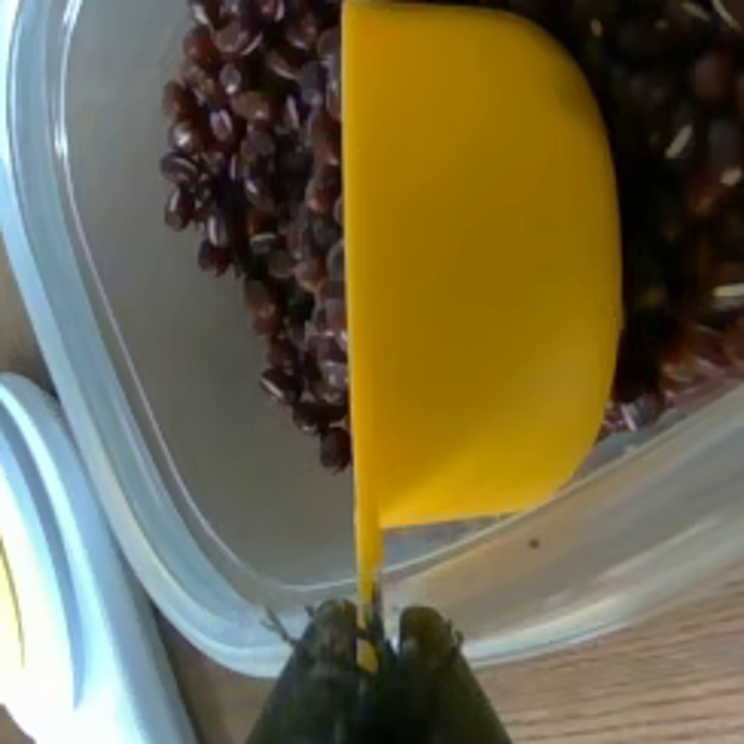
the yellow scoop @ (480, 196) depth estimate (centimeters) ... 10.1
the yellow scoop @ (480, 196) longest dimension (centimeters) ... 5.5
